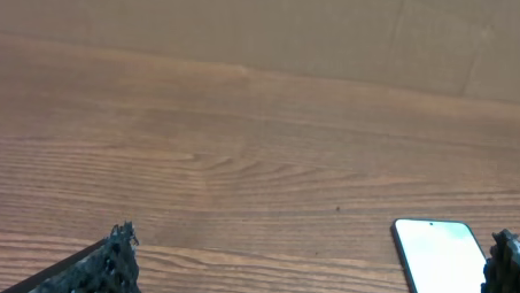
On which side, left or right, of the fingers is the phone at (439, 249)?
right
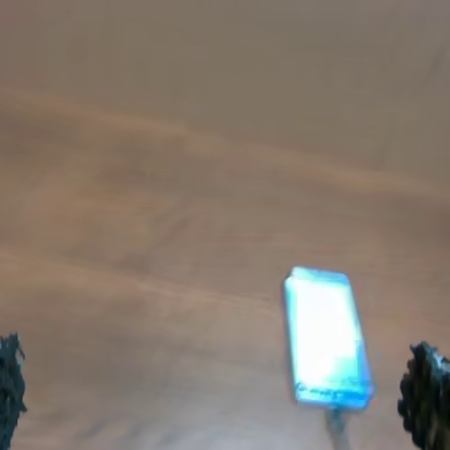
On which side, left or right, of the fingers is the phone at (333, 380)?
right
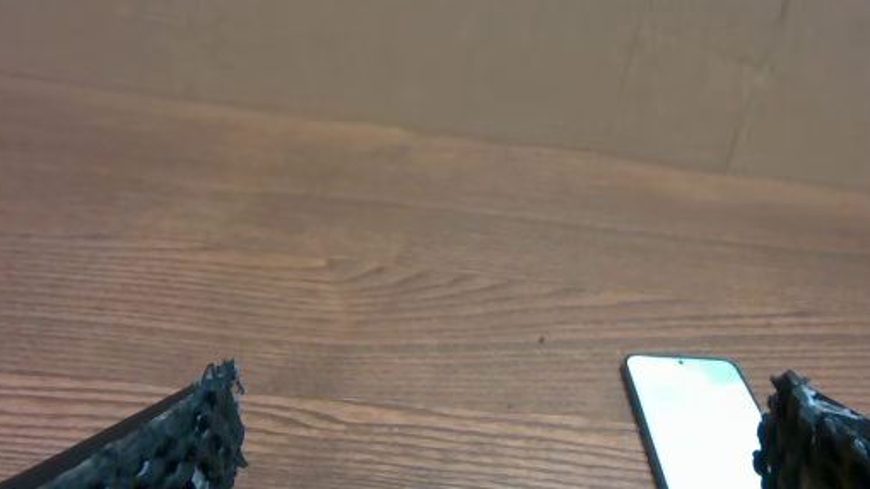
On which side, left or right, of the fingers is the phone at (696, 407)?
right
